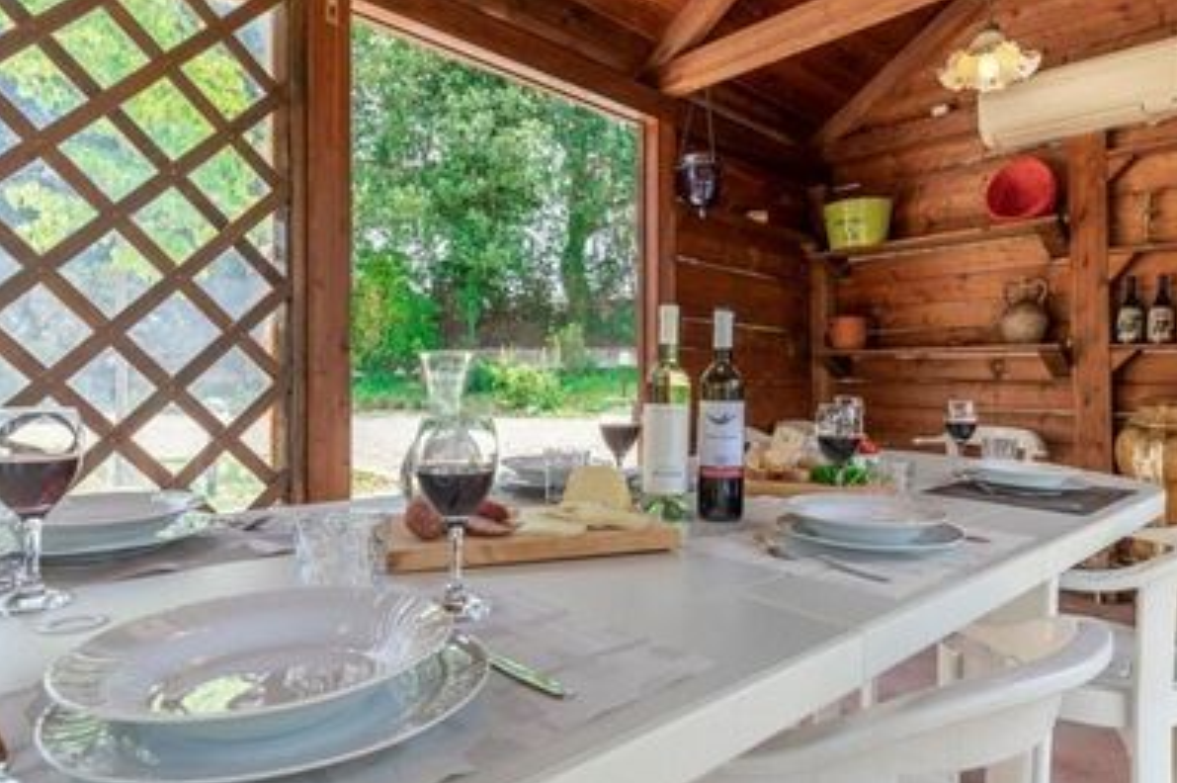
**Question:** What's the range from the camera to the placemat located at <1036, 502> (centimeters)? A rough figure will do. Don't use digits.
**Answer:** one hundred fifty-two centimetres

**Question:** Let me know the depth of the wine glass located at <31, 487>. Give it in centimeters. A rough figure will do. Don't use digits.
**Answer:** ninety-one centimetres

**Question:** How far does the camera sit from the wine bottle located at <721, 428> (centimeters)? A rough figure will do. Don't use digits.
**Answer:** one hundred twenty-four centimetres

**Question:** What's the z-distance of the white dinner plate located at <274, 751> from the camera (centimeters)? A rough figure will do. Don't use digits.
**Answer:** sixty-one centimetres

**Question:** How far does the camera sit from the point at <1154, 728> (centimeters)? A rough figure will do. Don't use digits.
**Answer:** one hundred twenty-eight centimetres

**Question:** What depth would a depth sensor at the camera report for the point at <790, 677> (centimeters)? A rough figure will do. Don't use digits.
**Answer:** seventy-seven centimetres

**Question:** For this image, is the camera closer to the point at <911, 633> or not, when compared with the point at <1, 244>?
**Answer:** yes

